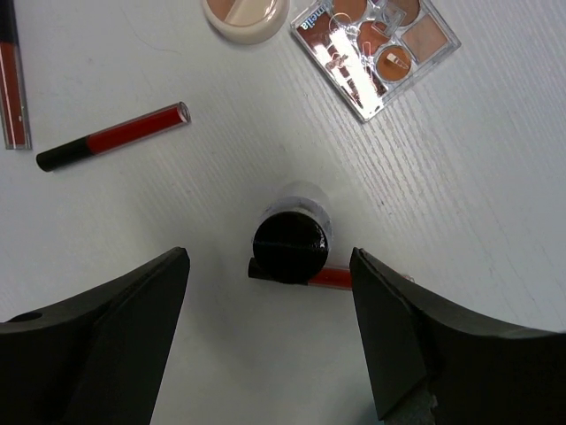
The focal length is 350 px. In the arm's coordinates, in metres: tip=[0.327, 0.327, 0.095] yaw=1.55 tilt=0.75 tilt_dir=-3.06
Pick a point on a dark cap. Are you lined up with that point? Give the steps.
Dark cap: at (292, 239)
Spot straight below the gripper: (268, 256)
Offset right in the picture ~ 0.012 m
Offset up in the picture ~ 0.011 m
Picture right, in the arm's axes = (cos(yaw), sin(yaw)) = (cos(1.55), sin(1.55)) = (0.021, 1.000)
Picture up, in the arm's axes = (-sin(yaw), cos(yaw)) = (-1.000, 0.021)
Move = offset right * picture right + offset up * picture up = 0.012 * (0.021, 1.000) + 0.011 * (-1.000, 0.021) = (-0.011, 0.012) m
Target = tip + move = (0.327, 0.327) + (-0.011, 0.012) = (0.316, 0.339) m
Distance to move = sqrt((-0.011)**2 + 0.012**2) = 0.016 m
Lined up (within 0.02 m)? 0.016 < 0.02, so yes
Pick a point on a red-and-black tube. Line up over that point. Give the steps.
Red-and-black tube: at (333, 277)
Spot straight below the gripper: (268, 256)
Offset right in the picture ~ 0.033 m
Offset up in the picture ~ -0.030 m
Picture right, in the arm's axes = (cos(yaw), sin(yaw)) = (cos(1.55), sin(1.55)) = (0.021, 1.000)
Picture up, in the arm's axes = (-sin(yaw), cos(yaw)) = (-1.000, 0.021)
Move = offset right * picture right + offset up * picture up = 0.033 * (0.021, 1.000) + (-0.030) * (-1.000, 0.021) = (0.031, 0.032) m
Target = tip + move = (0.327, 0.327) + (0.031, 0.032) = (0.358, 0.359) m
Distance to move = sqrt(0.031**2 + 0.032**2) = 0.045 m
Lined up before moving (within 0.02 m)? 0.045 >= 0.02, so no
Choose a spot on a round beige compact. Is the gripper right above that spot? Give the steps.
Round beige compact: at (246, 13)
Spot straight below the gripper: (268, 256)
Offset right in the picture ~ -0.020 m
Offset up in the picture ~ 0.122 m
Picture right, in the arm's axes = (cos(yaw), sin(yaw)) = (cos(1.55), sin(1.55)) = (0.021, 1.000)
Picture up, in the arm's axes = (-sin(yaw), cos(yaw)) = (-1.000, 0.021)
Move = offset right * picture right + offset up * picture up = -0.020 * (0.021, 1.000) + 0.122 * (-1.000, 0.021) = (-0.122, -0.017) m
Target = tip + move = (0.327, 0.327) + (-0.122, -0.017) = (0.205, 0.310) m
Distance to move = sqrt((-0.122)**2 + (-0.017)**2) = 0.123 m
Lined up (within 0.02 m)? 0.123 >= 0.02, so no
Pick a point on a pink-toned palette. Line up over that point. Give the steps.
Pink-toned palette: at (376, 49)
Spot straight below the gripper: (268, 256)
Offset right in the picture ~ 0.053 m
Offset up in the picture ~ 0.105 m
Picture right, in the arm's axes = (cos(yaw), sin(yaw)) = (cos(1.55), sin(1.55)) = (0.021, 1.000)
Picture up, in the arm's axes = (-sin(yaw), cos(yaw)) = (-1.000, 0.021)
Move = offset right * picture right + offset up * picture up = 0.053 * (0.021, 1.000) + 0.105 * (-1.000, 0.021) = (-0.104, 0.055) m
Target = tip + move = (0.327, 0.327) + (-0.104, 0.055) = (0.223, 0.382) m
Distance to move = sqrt((-0.104)**2 + 0.055**2) = 0.118 m
Lined up before moving (within 0.02 m)? 0.118 >= 0.02, so no
